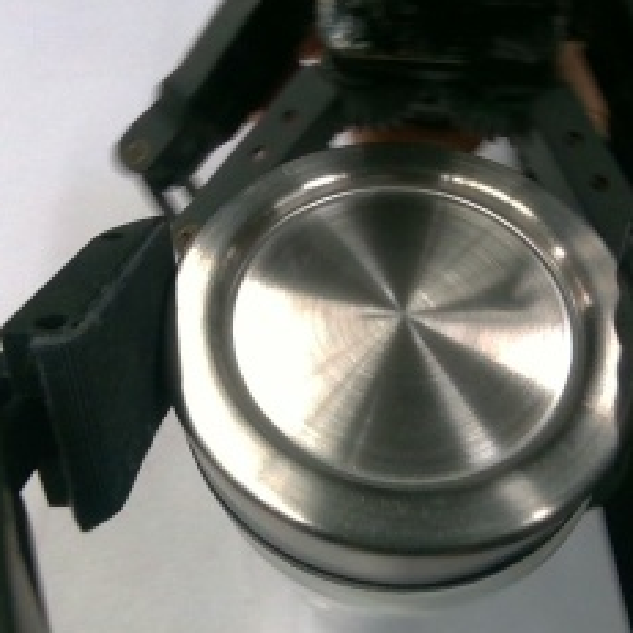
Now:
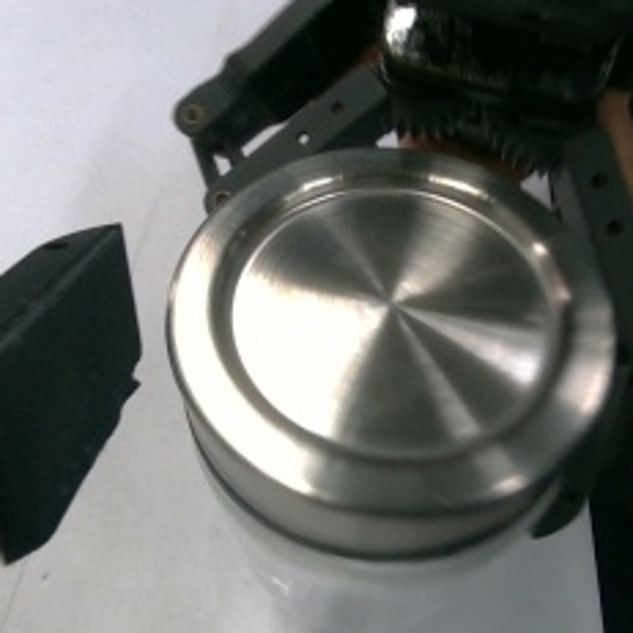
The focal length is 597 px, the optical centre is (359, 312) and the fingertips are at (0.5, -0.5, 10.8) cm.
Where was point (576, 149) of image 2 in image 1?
[544, 111]
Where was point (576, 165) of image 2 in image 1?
[547, 128]
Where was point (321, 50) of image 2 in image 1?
[258, 57]
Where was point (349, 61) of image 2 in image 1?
[289, 64]
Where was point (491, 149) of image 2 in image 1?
[453, 125]
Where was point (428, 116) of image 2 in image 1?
[385, 106]
